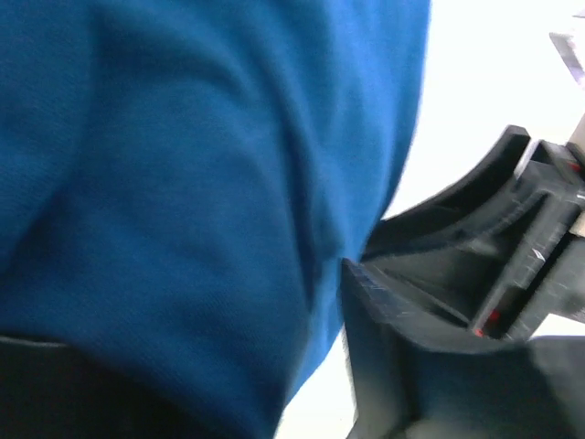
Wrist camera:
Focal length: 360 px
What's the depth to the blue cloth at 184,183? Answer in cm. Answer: 9.3 cm
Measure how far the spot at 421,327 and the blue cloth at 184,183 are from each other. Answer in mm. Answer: 67 mm
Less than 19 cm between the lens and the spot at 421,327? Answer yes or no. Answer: yes
